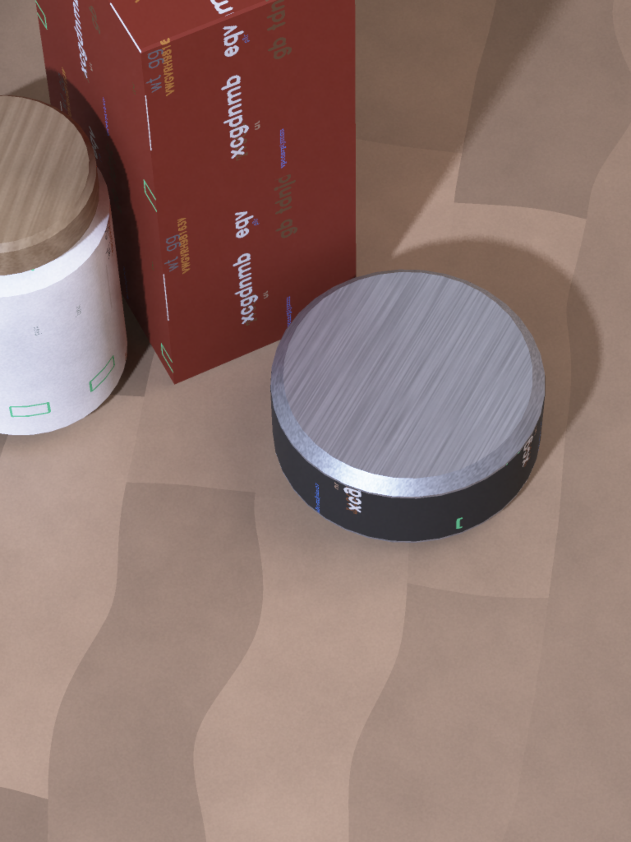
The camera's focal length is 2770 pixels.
As far as I can tell, the can at (407,405) is 33.4 inches from the camera.
Relative to the camera, the spot at pixel (359,59) sits at a depth of 38.2 inches.
The direct distance between the spot at pixel (58,409) and the can at (407,405) works out to 4.4 inches.
The distance between the lens and the spot at pixel (81,321) is 33.2 inches.
